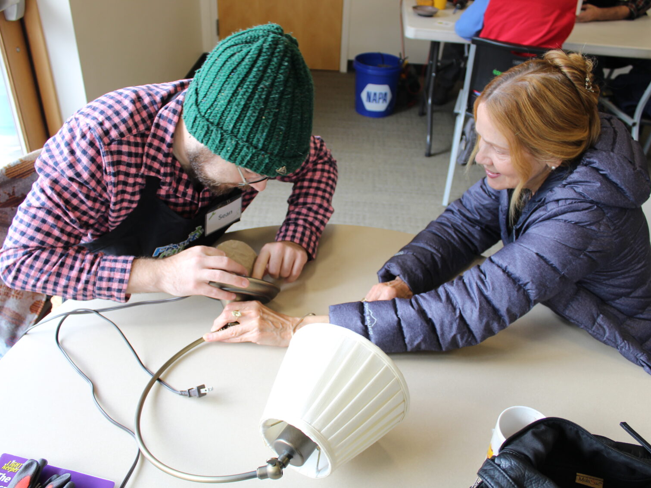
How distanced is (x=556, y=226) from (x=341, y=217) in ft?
6.22

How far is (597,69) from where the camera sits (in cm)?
309

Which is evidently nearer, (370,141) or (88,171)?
(88,171)

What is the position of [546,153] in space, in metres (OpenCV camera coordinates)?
(0.47, -0.19, 1.05)

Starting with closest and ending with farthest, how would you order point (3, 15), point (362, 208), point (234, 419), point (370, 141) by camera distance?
point (234, 419) < point (3, 15) < point (362, 208) < point (370, 141)

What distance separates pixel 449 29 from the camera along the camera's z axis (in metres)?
2.84

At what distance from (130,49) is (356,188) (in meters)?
1.53

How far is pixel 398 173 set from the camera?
10.9ft

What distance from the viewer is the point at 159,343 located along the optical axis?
97 cm

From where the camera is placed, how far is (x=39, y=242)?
989 millimetres

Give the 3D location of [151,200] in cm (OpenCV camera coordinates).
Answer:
(-39, -10, 111)

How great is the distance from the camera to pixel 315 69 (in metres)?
4.88

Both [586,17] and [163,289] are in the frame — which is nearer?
[163,289]

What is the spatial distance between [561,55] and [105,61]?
2.13 m

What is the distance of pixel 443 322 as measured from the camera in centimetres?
96

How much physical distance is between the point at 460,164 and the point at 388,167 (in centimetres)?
50

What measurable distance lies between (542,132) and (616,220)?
23 centimetres

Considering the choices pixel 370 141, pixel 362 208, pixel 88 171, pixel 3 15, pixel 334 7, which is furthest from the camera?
pixel 334 7

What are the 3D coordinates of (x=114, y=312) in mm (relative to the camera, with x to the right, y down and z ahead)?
(-438, 143, 1033)

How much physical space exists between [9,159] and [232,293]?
167 cm

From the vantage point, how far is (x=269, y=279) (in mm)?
1180

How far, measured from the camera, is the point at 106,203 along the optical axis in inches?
41.3

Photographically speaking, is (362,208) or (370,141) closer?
(362,208)
